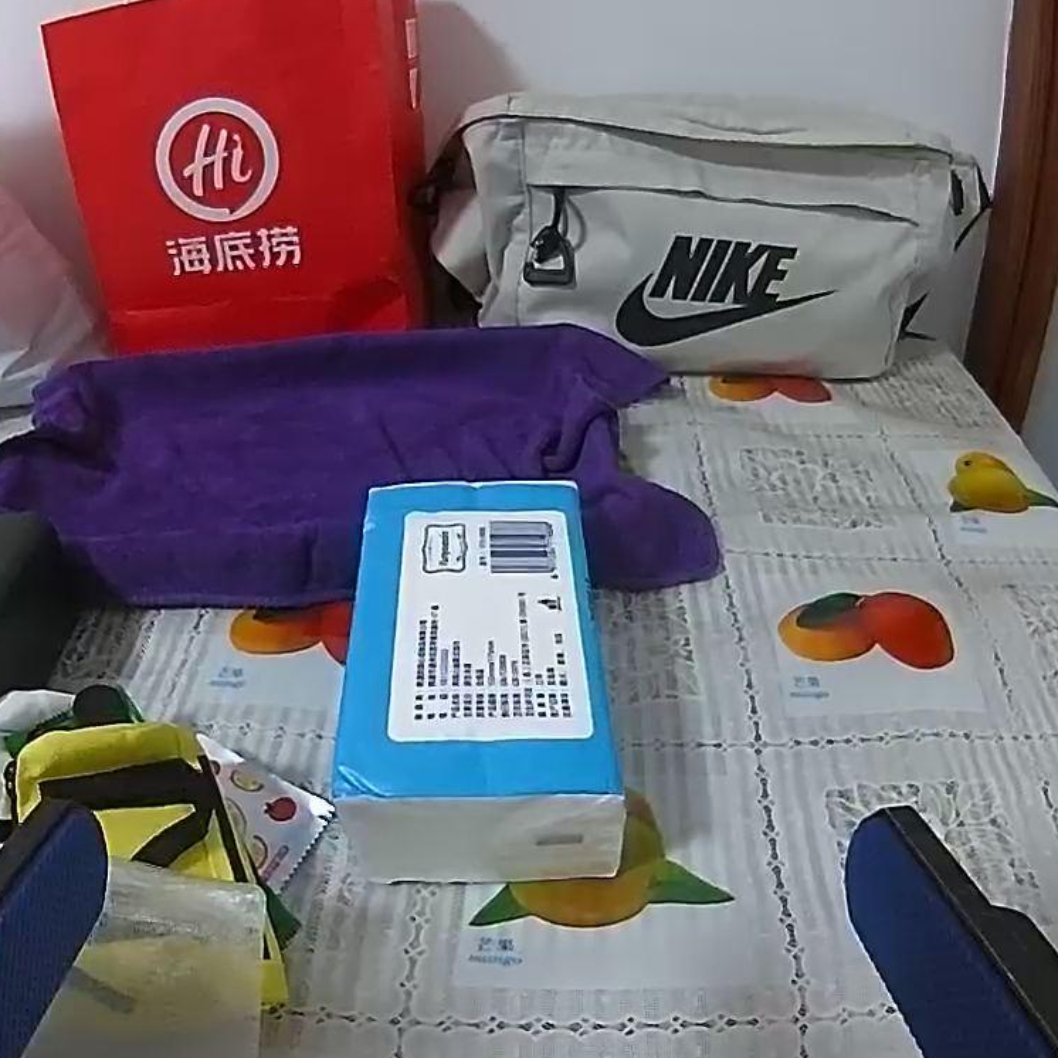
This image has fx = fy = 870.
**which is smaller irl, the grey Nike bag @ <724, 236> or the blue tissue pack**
The blue tissue pack.

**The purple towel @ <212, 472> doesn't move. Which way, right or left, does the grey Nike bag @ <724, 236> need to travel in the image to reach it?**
Left.

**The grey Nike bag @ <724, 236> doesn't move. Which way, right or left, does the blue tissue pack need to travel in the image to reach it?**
Right.

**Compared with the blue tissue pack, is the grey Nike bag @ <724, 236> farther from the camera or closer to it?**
Farther.

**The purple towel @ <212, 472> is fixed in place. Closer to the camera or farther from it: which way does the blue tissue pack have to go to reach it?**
Farther.

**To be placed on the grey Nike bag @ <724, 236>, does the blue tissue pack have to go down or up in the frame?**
Up.

